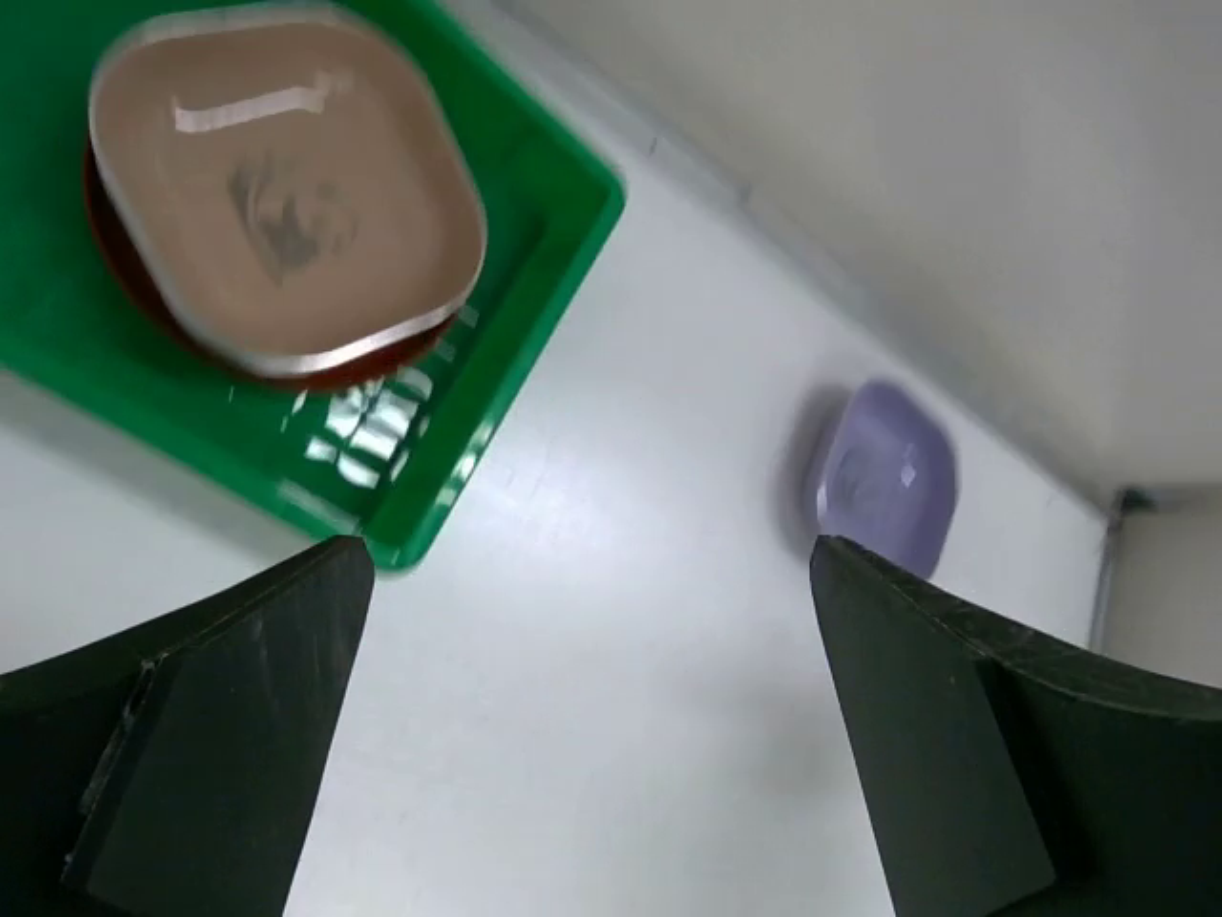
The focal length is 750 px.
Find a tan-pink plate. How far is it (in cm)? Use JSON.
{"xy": [281, 167], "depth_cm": 34.9}
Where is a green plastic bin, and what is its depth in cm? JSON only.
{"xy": [375, 459], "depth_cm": 38.4}
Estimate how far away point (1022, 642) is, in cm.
8.9
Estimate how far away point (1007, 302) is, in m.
0.558
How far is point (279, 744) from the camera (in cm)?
11.1
